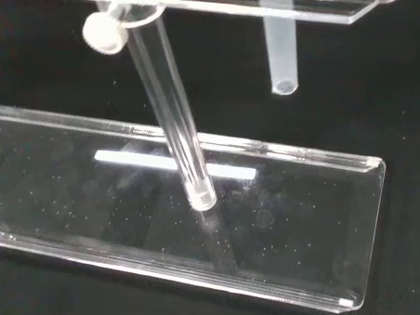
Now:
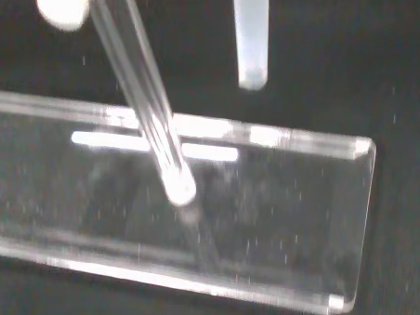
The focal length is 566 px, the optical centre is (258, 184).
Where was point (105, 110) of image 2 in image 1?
[133, 126]
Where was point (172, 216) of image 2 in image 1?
[193, 222]
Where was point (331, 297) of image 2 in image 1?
[341, 298]
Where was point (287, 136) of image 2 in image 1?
[303, 152]
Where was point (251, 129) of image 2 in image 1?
[269, 146]
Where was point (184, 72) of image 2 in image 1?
[208, 94]
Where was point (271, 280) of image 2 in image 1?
[285, 281]
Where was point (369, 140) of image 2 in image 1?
[380, 158]
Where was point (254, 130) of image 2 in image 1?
[271, 147]
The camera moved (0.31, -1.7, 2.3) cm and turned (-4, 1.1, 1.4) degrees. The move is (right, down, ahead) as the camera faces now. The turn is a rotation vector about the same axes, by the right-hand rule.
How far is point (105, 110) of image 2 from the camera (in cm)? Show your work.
In image 1: (133, 126)
Lens distortion: small
Corrected for the turn = (133, 126) rotated by (4, -1.1, -1.4) degrees = (118, 89)
Disparity in y = 89 - 110 = -21 px
Pixels from centre = 89 - 184 = -95 px
Depth = (focal length * move down - pixels from centre * move ahead) / disparity = (566 * (-1.7) - (-95) * 2.3) / (-21) = (-962.2 - (-218.5)) / (-21) = -743.7 / (-21) = 35.4 cm
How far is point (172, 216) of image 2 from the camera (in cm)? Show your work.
In image 1: (193, 222)
Lens distortion: small
Corrected for the turn = (193, 222) rotated by (4, -1.1, -1.4) degrees = (183, 184)
Disparity in y = 184 - 216 = -32 px
Pixels from centre = 184 - 184 = 0 px
Depth = (focal length * move down - pixels from centre * move ahead) / disparity = (566 * (-1.7) - 0 * 2.3) / (-32) = (-962.2 - 0) / (-32) = -962.2 / (-32) = 30.1 cm
